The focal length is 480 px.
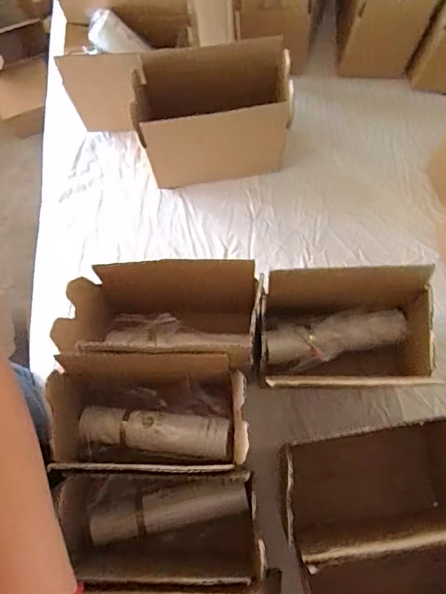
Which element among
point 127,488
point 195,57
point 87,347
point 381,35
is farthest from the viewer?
point 381,35

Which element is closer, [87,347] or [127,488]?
[87,347]

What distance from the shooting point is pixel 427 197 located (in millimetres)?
681

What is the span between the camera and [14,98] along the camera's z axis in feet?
4.660

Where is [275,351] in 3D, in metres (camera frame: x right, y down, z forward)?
(0.063, 0.064, 0.576)

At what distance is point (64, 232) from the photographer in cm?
71.2

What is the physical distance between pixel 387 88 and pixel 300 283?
420 millimetres

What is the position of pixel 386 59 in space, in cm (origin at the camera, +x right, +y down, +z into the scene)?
(24.6, -35.7, 69.7)

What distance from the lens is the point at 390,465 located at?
1.809 ft

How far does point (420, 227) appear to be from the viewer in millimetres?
667

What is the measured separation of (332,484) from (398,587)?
13.9cm

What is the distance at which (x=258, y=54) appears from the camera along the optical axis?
22.89 inches

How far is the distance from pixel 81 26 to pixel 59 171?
0.711 ft

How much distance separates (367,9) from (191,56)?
253 millimetres

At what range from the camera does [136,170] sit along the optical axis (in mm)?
732

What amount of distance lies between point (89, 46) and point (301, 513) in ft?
2.112

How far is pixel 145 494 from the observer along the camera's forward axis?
1.741ft

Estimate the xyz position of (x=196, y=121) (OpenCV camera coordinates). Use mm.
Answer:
(-31, -207, 553)

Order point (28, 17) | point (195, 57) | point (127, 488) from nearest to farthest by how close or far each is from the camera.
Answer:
point (127, 488) < point (195, 57) < point (28, 17)

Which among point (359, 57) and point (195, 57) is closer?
point (195, 57)

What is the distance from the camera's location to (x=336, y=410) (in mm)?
605

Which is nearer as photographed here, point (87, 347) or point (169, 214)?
point (87, 347)

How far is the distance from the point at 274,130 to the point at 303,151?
136mm
